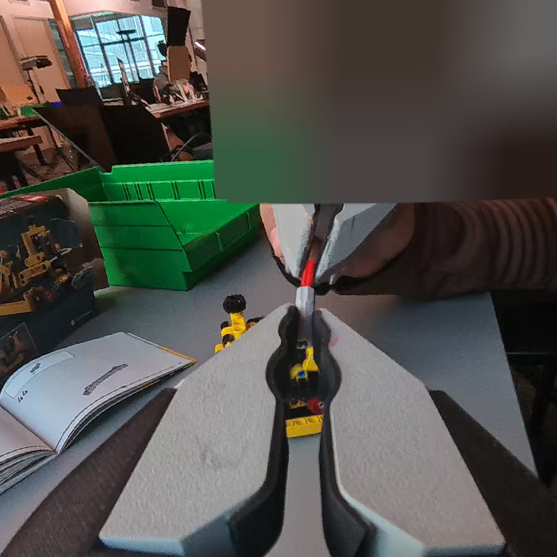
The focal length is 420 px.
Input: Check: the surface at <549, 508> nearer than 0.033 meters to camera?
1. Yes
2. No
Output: 2
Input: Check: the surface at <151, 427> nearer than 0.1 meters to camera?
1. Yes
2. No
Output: 1
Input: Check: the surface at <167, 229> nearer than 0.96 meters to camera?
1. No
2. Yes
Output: 2
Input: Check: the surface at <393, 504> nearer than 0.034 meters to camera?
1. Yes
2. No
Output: 2
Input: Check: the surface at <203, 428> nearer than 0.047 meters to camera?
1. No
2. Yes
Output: 1
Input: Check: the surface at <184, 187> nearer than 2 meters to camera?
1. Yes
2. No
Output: 1
